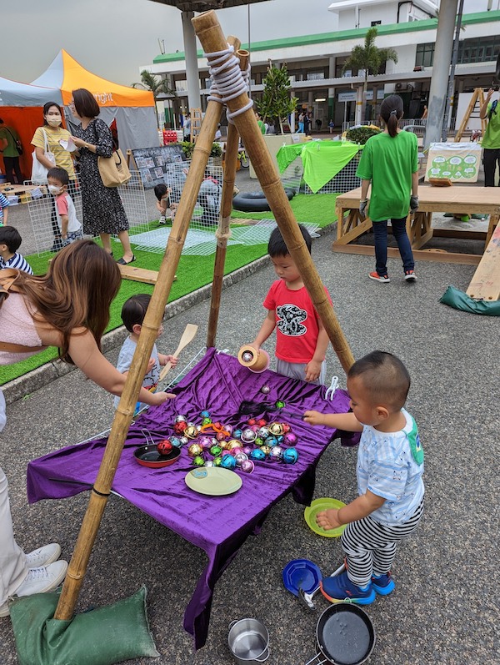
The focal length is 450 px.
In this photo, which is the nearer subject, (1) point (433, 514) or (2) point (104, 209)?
(1) point (433, 514)

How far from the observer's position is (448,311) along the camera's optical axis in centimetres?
477

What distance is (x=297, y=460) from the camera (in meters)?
2.25

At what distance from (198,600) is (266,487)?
62cm

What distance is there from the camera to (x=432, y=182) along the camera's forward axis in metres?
7.32

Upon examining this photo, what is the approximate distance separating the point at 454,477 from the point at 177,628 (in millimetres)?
1684

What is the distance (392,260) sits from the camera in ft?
21.1

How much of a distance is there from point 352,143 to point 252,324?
7.82 meters

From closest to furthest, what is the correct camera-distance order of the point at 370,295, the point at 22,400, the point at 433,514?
the point at 433,514
the point at 22,400
the point at 370,295

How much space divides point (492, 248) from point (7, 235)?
5.24 meters

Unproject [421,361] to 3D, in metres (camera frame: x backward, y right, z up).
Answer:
(-3.82, 1.46, -0.25)

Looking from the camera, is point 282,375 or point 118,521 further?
point 282,375

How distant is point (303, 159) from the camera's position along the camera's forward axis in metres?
9.43

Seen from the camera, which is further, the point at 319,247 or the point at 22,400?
the point at 319,247

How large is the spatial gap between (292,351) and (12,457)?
1.90 metres

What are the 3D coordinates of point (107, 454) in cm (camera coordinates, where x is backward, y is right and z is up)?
(-163, -52, -44)

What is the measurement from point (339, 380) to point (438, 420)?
32.7 inches

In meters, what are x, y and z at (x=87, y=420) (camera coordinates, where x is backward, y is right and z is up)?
(-3.17, -1.15, -0.63)

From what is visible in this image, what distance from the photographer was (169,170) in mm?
8000

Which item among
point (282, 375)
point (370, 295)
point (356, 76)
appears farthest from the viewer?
point (356, 76)

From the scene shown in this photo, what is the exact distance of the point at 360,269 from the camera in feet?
20.1

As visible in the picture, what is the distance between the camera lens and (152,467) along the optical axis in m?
2.21

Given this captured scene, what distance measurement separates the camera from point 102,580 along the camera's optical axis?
2043 millimetres
